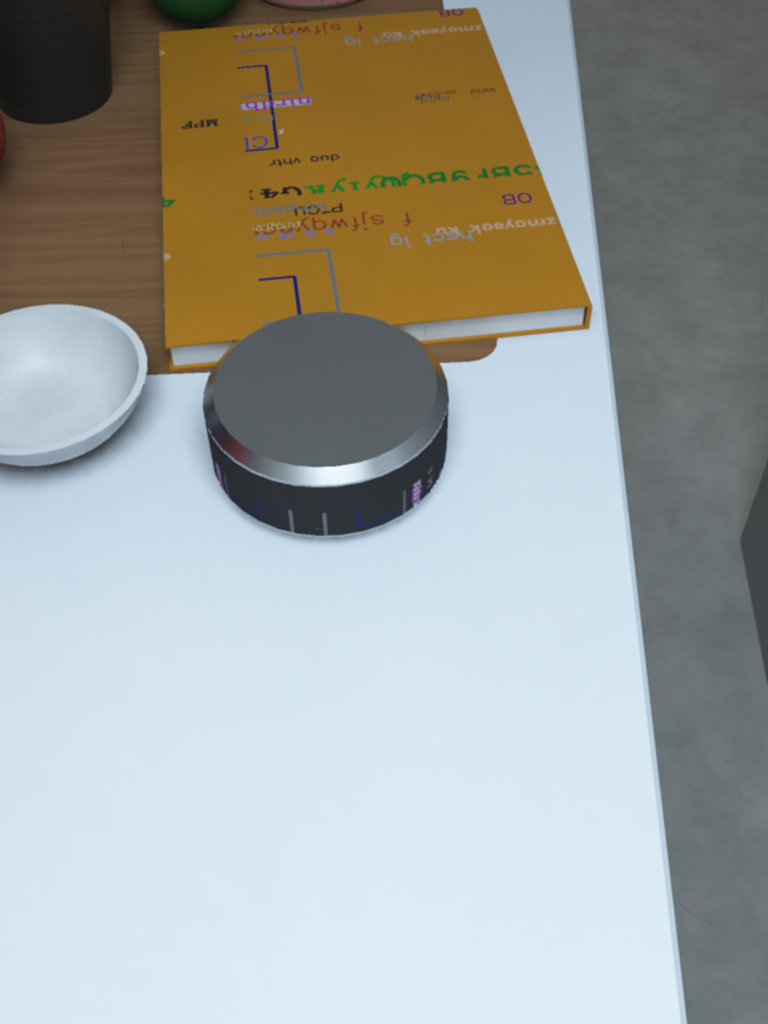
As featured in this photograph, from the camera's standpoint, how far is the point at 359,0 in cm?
64.3

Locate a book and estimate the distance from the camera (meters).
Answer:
(353, 185), 0.513 meters

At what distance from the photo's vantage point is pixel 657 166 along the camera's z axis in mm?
1687

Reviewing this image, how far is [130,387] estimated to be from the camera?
1.412 feet

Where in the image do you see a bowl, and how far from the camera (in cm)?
[64, 381], 44.7 cm

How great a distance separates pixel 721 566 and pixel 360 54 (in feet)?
2.569

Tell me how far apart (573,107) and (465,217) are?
0.124 metres

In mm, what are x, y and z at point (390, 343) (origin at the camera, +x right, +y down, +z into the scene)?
(2, -60, 413)

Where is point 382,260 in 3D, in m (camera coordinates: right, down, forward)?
(-0.001, -0.103, 0.479)

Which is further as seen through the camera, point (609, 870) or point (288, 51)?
point (288, 51)

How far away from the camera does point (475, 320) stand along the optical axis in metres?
0.460

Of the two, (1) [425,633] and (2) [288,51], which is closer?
(1) [425,633]

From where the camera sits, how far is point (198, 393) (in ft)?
1.472

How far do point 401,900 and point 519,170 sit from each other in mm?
331

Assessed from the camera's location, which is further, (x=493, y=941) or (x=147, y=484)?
(x=147, y=484)

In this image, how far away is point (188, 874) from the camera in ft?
1.065

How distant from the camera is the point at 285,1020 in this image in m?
0.299

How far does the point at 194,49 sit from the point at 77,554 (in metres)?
0.315

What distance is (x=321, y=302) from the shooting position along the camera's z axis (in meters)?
0.462
